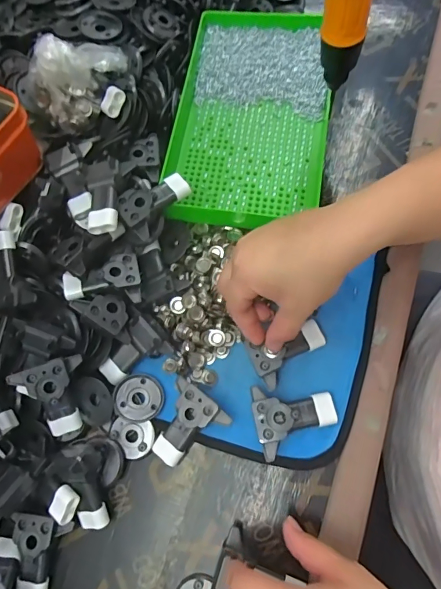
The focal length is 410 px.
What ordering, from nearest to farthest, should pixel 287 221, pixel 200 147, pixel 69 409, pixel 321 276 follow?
pixel 321 276 → pixel 287 221 → pixel 69 409 → pixel 200 147

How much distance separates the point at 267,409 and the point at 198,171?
0.238 metres

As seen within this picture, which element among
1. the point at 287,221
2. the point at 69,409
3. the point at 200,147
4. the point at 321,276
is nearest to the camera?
the point at 321,276

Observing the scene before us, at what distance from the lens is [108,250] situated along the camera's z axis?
1.238 ft

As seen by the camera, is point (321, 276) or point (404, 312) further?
point (404, 312)

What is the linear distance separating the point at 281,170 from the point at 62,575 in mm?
406

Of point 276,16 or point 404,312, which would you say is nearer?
point 404,312

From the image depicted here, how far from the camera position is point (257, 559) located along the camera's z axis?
315 mm

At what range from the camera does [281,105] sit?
1.406 ft

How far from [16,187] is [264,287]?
0.772 feet

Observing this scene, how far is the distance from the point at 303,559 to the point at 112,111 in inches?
15.53

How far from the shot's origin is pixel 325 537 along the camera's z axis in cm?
31.2

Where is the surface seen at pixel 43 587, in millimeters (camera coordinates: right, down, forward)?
(-141, 233, 328)

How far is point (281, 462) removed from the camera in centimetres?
33.6

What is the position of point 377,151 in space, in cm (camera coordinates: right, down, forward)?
(15.7, -14.2, 41.2)

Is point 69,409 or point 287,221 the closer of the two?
point 287,221

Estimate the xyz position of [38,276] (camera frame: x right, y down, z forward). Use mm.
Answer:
(-161, -16, 366)

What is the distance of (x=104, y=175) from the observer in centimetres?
35.1

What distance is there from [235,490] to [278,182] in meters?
0.281

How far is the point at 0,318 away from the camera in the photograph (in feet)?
1.148

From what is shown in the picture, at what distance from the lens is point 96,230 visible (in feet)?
1.117

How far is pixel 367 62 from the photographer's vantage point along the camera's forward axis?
45.0 cm

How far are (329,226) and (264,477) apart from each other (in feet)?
0.678
